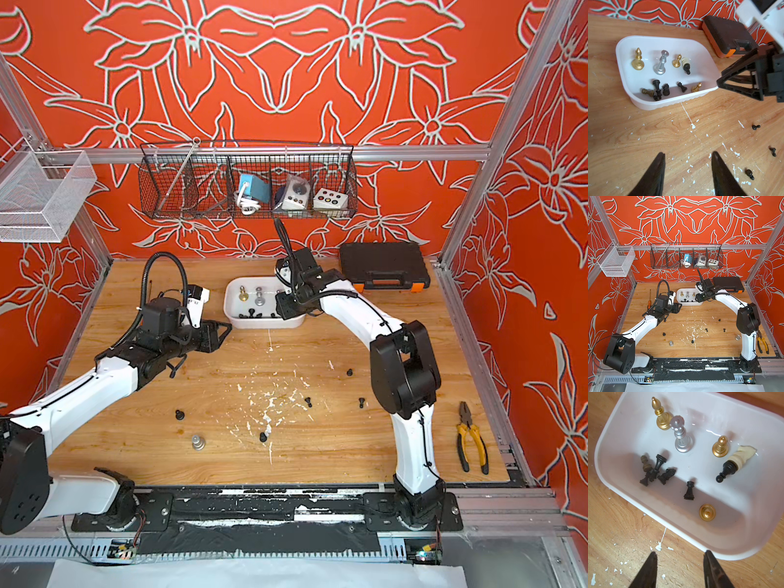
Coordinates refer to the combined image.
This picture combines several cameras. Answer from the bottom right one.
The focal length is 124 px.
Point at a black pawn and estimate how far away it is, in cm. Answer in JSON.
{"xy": [726, 470], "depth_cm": 18.7}
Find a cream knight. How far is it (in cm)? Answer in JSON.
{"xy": [742, 456], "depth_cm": 18.7}
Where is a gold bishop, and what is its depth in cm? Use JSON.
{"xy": [660, 413], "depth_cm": 20.3}
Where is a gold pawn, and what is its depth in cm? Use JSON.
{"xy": [720, 446], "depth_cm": 18.6}
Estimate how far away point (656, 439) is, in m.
0.234
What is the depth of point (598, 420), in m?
0.271
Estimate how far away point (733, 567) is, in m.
0.189
